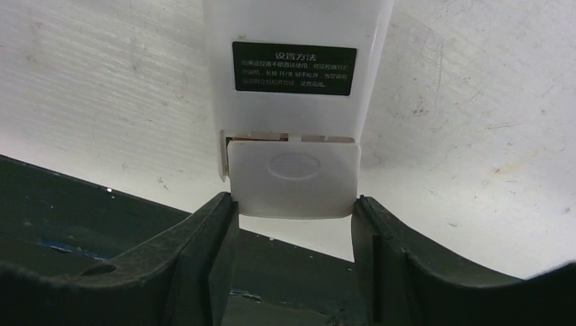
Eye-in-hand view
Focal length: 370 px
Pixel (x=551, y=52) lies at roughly 0.124 m from the camera.
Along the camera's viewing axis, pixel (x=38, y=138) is 0.158 m out.
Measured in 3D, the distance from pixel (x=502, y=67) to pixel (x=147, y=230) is 0.186 m.
